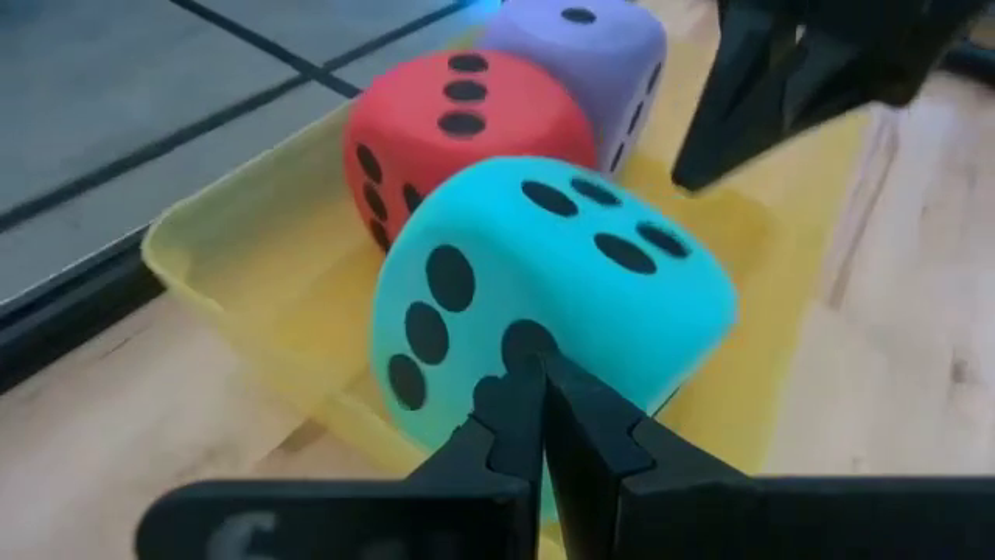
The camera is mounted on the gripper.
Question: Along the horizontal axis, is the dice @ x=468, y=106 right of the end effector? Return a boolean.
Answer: false

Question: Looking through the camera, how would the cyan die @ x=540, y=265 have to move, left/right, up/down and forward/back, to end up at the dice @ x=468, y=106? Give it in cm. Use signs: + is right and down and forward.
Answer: (-2.0, -6.0, +7.2)

